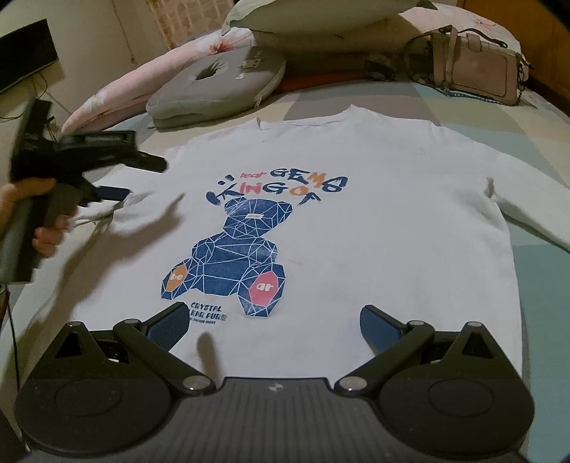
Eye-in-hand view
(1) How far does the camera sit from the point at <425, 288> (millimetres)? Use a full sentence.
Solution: The point at <425, 288> is at a depth of 145 mm.
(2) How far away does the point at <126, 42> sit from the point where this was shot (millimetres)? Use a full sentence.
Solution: The range from the camera to the point at <126, 42> is 1655 mm.
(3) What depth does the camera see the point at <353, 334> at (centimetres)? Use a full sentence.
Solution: The range from the camera to the point at <353, 334> is 14.0 cm.
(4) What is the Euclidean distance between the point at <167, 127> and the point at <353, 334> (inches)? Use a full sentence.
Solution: Measured in 3D, the distance from the point at <167, 127> to the point at <353, 334> is 22.5 in.
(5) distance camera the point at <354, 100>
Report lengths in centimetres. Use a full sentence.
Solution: The point at <354, 100> sits 39.8 cm from the camera.
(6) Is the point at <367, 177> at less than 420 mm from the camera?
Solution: Yes
